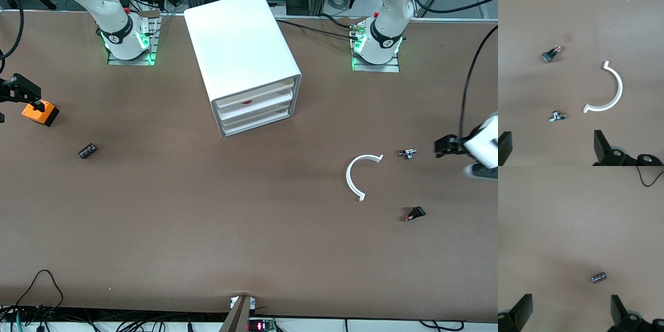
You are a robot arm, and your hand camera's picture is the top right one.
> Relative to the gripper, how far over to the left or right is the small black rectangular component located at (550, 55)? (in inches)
left 1 in
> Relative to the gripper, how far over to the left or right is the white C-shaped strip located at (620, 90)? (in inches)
right 8 in
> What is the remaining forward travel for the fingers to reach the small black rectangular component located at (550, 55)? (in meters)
0.29 m
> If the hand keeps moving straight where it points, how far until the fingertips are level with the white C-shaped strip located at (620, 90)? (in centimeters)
31 cm
